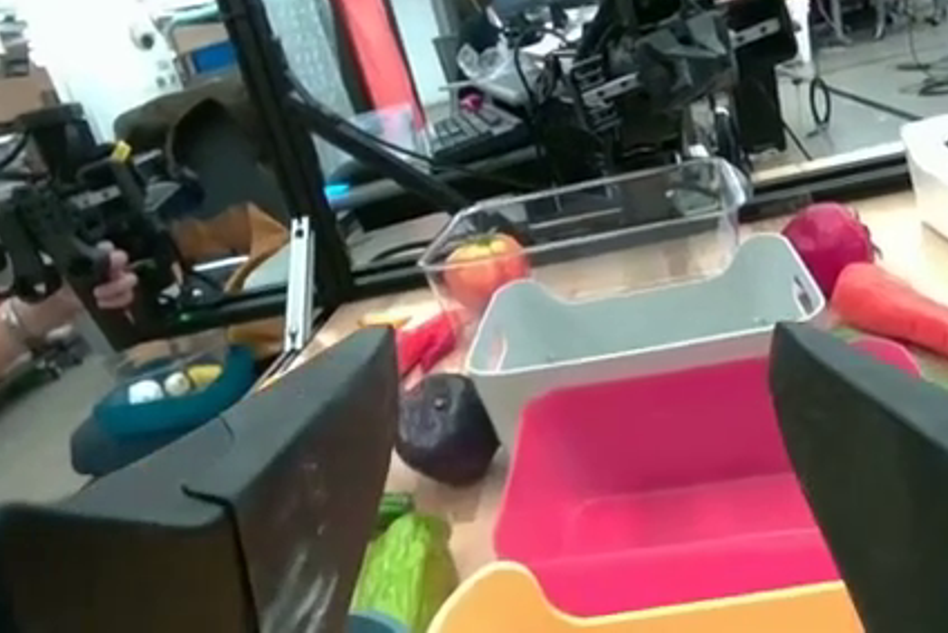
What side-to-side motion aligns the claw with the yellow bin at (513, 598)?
Left 1.3 cm
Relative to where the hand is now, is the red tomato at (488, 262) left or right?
Left
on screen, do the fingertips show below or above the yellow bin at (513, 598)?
Above
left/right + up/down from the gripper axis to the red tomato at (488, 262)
Left 3.3 cm; down 14.3 cm
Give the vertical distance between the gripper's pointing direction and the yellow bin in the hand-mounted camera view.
Down 13.3 cm
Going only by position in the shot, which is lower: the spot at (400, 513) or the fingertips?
The spot at (400, 513)
